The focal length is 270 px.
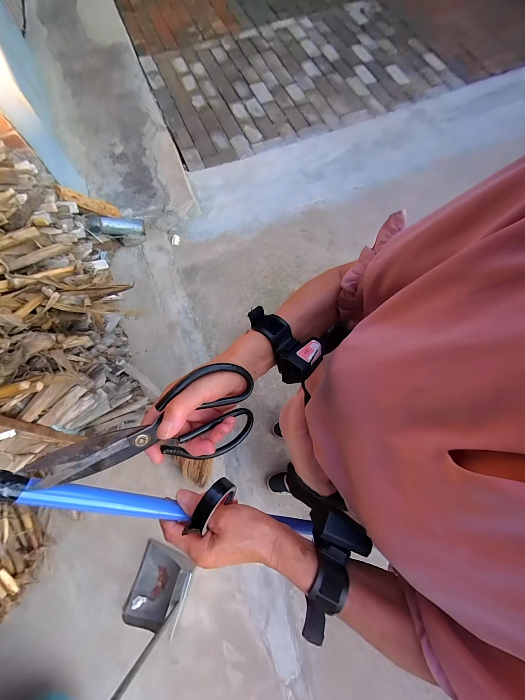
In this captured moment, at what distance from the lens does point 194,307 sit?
150.1 centimetres

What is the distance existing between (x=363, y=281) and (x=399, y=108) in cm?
264.8

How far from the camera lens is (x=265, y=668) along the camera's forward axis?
955mm

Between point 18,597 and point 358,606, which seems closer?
point 358,606

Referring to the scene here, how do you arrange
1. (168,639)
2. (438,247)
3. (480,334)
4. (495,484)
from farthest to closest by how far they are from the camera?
(168,639), (438,247), (480,334), (495,484)

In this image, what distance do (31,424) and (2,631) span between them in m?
1.015

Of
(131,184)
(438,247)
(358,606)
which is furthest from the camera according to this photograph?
(131,184)

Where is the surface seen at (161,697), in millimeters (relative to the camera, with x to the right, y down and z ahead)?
(-360, 1232, 950)

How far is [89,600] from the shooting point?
40.00 inches

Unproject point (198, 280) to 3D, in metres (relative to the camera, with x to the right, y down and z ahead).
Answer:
(-0.381, -0.415, 1.588)

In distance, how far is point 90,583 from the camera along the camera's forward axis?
1.029 meters

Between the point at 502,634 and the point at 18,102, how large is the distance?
2076 mm

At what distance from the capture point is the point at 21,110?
122.7 cm

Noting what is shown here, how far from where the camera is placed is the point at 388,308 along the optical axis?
0.874 feet

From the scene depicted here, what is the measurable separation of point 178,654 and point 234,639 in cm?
20.8

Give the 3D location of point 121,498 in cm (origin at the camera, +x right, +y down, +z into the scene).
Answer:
(-13.5, 14.3, 25.6)

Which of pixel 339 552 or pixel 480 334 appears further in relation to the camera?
pixel 339 552

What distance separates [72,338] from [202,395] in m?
0.576

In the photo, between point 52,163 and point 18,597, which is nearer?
point 18,597

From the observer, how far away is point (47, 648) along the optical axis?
0.980 meters

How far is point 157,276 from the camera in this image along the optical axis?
5.142ft

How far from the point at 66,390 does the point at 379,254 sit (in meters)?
0.777

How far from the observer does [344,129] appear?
77.81 inches
